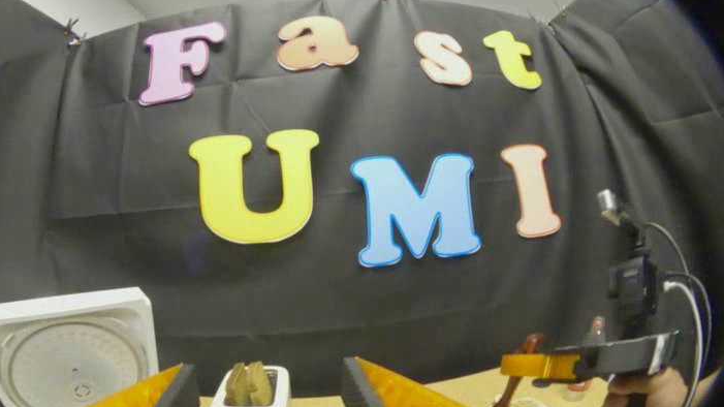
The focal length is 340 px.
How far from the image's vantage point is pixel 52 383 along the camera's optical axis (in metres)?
0.218

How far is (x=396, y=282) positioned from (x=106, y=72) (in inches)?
49.09

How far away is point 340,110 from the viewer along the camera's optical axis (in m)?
0.918

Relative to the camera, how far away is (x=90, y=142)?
0.776 meters

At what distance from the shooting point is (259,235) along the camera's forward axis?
2.728 ft

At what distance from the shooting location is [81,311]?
26.1cm

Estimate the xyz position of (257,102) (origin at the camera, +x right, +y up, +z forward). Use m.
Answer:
(-0.289, 0.342, 0.894)

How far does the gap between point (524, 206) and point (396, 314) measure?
538 mm

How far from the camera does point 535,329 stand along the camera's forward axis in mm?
926

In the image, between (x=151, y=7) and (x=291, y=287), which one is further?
(x=151, y=7)

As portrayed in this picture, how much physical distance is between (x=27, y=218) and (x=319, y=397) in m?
1.094

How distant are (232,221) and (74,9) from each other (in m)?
2.171

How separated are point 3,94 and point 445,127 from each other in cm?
138.6

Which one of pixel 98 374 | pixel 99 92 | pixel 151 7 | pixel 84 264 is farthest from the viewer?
pixel 151 7

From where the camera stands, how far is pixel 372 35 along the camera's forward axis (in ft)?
3.137

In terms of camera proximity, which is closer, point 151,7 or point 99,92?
point 99,92

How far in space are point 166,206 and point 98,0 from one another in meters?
2.310

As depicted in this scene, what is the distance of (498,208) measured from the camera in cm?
93.8

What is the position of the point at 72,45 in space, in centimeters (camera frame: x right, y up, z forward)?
(-107.6, 78.5, 79.8)

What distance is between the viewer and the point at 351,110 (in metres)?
0.920

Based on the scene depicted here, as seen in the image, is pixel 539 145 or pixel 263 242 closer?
pixel 263 242

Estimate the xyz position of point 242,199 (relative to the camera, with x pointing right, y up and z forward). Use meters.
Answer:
(-0.319, 0.013, 0.840)

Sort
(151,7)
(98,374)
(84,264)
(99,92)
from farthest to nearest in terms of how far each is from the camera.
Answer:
1. (151,7)
2. (99,92)
3. (84,264)
4. (98,374)
